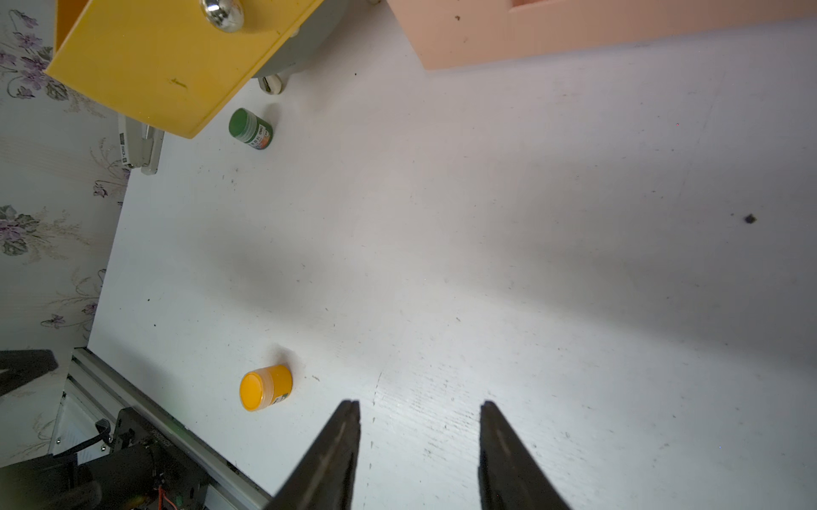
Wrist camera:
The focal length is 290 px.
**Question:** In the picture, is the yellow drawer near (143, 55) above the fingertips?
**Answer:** Yes

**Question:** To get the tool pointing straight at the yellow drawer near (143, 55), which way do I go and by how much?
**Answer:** 185mm left; 113mm up

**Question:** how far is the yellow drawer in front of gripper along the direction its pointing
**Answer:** Roughly 166mm

